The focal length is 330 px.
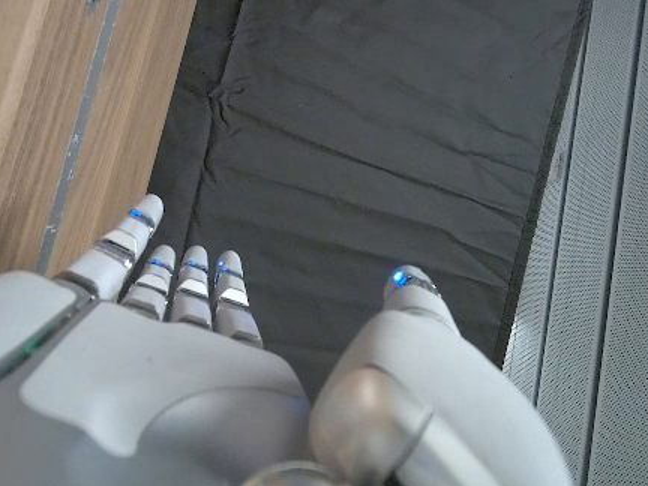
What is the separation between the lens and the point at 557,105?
3.009ft

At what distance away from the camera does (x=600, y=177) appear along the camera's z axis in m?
1.597

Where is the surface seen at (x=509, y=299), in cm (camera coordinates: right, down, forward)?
(41.7, 12.1, 88.3)

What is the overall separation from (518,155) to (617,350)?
3.029 feet

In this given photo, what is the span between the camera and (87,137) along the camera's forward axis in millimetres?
231

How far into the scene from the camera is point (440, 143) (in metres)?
0.809

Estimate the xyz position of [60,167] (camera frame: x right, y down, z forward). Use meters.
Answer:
(-0.183, -0.049, 0.199)

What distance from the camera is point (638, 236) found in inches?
56.08

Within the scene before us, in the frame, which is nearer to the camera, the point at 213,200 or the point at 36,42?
the point at 36,42

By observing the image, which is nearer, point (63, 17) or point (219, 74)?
point (63, 17)

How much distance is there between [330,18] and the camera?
0.709m

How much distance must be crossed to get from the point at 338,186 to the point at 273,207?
0.147 meters

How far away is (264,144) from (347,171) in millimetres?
183

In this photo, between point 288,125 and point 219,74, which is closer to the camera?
point 219,74

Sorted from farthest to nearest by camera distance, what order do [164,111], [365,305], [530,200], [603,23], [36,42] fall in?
[603,23] → [530,200] → [365,305] → [164,111] → [36,42]

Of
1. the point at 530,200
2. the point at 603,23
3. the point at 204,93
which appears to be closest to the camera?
the point at 204,93

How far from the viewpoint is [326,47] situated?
0.704 metres

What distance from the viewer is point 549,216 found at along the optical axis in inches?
66.04

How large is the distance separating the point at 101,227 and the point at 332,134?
1.660ft

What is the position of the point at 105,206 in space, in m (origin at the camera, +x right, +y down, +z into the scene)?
(-0.222, -0.035, 0.302)

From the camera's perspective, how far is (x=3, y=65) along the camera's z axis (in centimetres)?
12.9

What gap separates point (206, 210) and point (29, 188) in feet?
1.383

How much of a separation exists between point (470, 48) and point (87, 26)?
0.850 m
